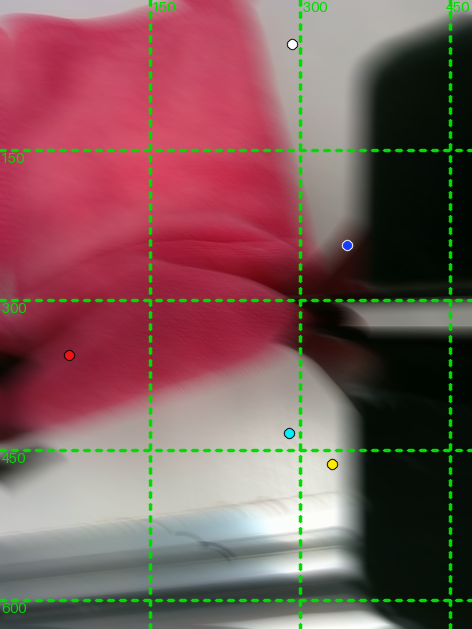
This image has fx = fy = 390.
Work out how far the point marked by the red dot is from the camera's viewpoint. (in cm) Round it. 14 cm
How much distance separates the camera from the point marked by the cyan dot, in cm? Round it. 18 cm
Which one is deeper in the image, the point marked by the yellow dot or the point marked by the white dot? the point marked by the white dot
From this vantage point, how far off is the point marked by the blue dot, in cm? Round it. 8 cm
